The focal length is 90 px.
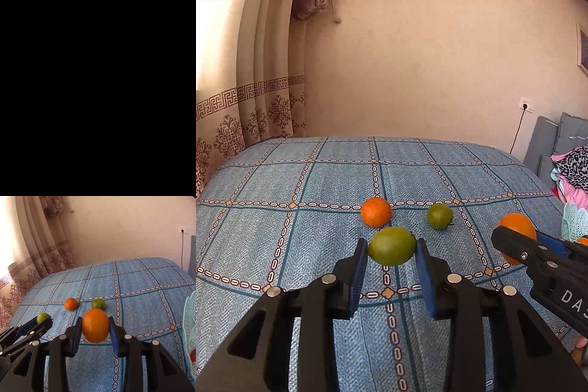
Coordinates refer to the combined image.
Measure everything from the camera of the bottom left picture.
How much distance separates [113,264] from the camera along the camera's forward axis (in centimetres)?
45.1

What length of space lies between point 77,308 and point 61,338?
19.8 cm

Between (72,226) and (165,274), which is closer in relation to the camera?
(165,274)

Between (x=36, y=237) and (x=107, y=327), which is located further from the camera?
(x=36, y=237)

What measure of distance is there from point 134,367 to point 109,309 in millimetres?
196

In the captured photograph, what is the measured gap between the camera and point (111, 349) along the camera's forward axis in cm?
15.9

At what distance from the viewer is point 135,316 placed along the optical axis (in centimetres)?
20.2

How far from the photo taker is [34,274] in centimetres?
53.9

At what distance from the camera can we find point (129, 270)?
1.187 ft

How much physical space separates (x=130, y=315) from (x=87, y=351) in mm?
128

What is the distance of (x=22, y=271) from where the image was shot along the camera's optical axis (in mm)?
485

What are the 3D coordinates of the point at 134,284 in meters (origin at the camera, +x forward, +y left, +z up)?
(0.284, -0.118, 0.031)

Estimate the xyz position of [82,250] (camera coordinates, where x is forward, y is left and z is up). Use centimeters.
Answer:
(106.7, 19.2, 54.9)

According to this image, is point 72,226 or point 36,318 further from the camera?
point 72,226

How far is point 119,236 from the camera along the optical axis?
2.939 ft

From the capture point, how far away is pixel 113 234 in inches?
35.15

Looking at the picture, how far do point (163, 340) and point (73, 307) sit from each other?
0.798 ft
